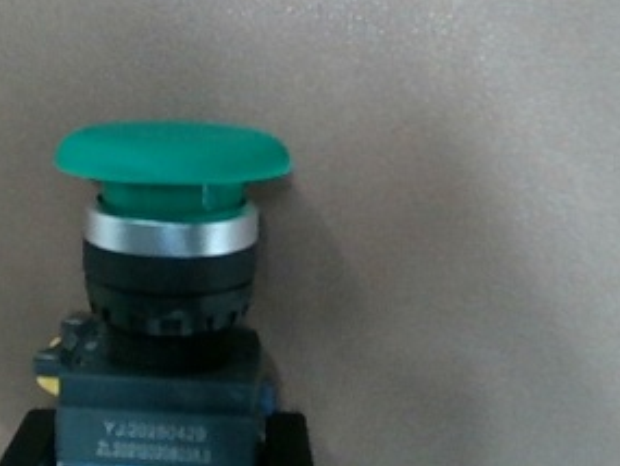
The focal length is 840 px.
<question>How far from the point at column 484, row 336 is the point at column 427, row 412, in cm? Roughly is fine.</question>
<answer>Approximately 2 cm.</answer>
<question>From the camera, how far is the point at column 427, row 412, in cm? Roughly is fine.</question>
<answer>It's 16 cm away.</answer>
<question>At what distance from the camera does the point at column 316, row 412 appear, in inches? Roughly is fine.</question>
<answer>Its depth is about 6 in.</answer>
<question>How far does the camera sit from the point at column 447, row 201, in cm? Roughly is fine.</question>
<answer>I'd estimate 16 cm.</answer>
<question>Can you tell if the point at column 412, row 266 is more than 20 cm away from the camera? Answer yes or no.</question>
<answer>No.</answer>
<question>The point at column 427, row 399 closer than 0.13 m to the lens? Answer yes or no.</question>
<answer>No.</answer>
